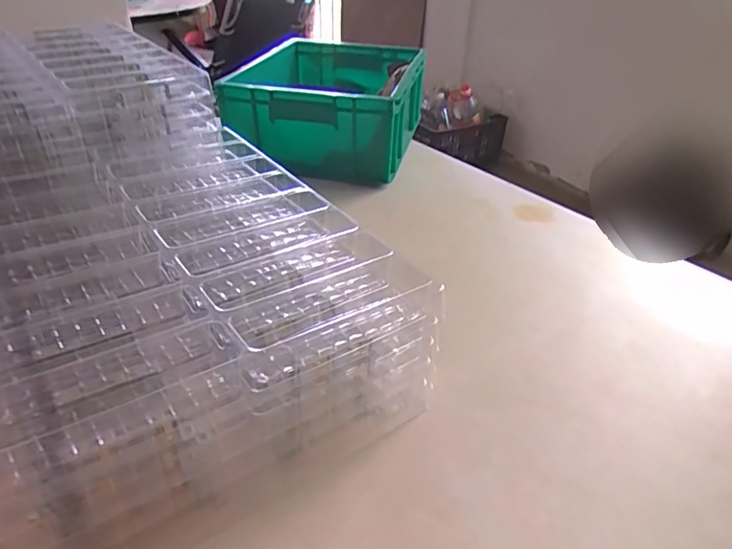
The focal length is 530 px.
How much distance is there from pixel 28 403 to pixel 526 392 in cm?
41.8

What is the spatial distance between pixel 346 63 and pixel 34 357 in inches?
40.58

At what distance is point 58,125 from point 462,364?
1.722 ft

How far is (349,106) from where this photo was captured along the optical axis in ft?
2.833

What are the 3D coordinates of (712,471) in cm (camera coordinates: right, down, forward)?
(29.5, 16.8, 45.3)

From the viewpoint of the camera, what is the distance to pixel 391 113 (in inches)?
33.36

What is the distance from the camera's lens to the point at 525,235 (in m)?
0.798

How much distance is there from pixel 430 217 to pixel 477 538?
0.501 metres

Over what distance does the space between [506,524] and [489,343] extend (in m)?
0.212

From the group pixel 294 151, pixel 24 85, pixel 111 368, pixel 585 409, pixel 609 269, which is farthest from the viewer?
pixel 294 151

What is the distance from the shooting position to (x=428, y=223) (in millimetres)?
783

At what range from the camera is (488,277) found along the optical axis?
68.6 cm

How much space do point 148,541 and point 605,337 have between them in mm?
493

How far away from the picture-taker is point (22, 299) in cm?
42.8

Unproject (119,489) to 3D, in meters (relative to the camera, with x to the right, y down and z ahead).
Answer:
(-0.160, 0.139, 0.345)

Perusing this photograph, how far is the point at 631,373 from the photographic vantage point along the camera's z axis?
55.3 centimetres

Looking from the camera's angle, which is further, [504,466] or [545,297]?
[545,297]

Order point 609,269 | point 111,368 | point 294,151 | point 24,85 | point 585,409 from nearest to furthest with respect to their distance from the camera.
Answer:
point 111,368
point 585,409
point 24,85
point 609,269
point 294,151

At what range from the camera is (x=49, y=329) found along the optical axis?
1.295ft

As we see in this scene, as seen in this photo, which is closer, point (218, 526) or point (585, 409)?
point (218, 526)

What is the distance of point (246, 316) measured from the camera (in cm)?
43.6

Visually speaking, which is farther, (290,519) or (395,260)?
(395,260)

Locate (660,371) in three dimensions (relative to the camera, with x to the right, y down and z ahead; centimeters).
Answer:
(30.8, 10.2, 55.8)
